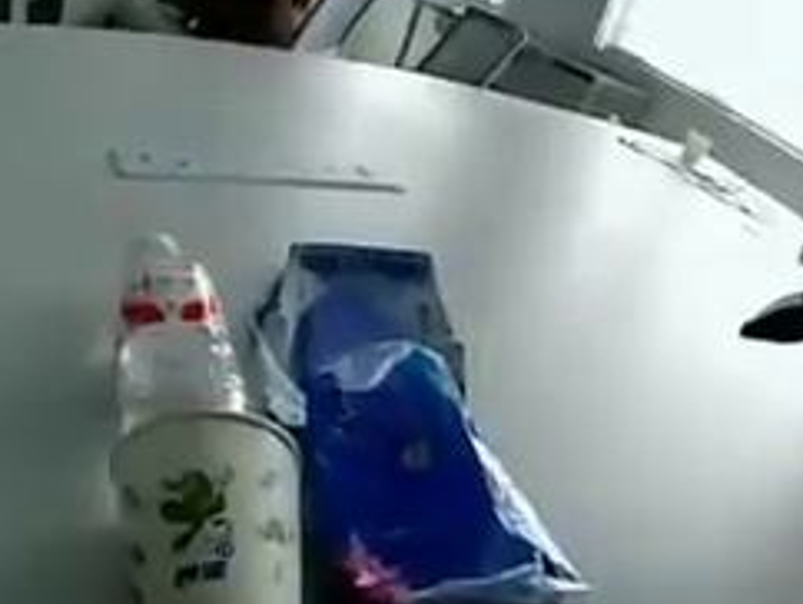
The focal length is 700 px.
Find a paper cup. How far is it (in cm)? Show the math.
Position in the image: (204, 482)
Edges: (128, 549), (300, 541)
Apparent size = sqrt((300 - 128)**2 + (549 - 541)**2) = 172 px
Real size ~ 5.9 cm
Distance = focal length * real size / apparent size = 700 * 5.9 / 172 = 24.0 cm
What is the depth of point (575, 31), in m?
2.80
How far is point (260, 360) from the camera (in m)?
0.39
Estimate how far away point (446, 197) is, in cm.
73.5
